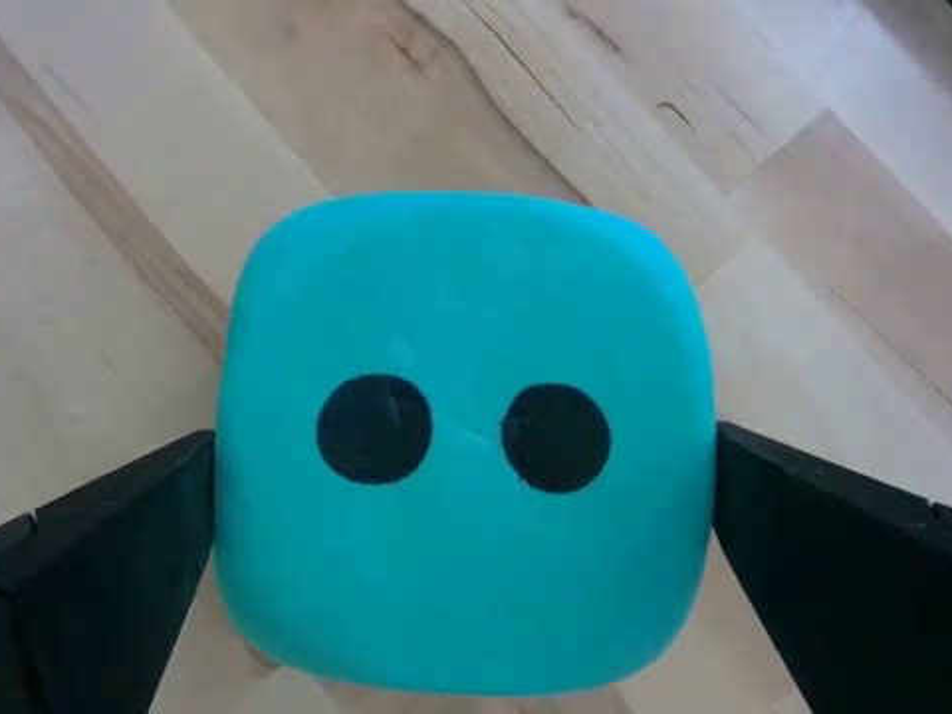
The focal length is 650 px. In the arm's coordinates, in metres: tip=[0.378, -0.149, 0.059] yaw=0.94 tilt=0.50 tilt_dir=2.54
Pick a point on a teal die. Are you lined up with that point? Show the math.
Teal die: at (465, 429)
Going straight down, the gripper lands at: (477, 463)
Gap right in the picture ≈ -0.003 m
Gap up in the picture ≈ 0.005 m
Picture right, in the arm's axes = (cos(yaw), sin(yaw)) = (cos(0.94), sin(0.94)) = (0.590, 0.808)
Picture up, in the arm's axes = (-sin(yaw), cos(yaw)) = (-0.808, 0.590)
Move = gap right × picture right + gap up × picture up = -0.003 × (0.590, 0.808) + 0.005 × (-0.808, 0.590) = (-0.006, 0.001) m
Goal = tip + move = (0.378, -0.149) + (-0.006, 0.001) = (0.372, -0.148) m
Length of the move = √((-0.006)² + 0.001²) = 0.006 m
Lined up (within 0.02 m)? 0.006 < 0.02, so yes
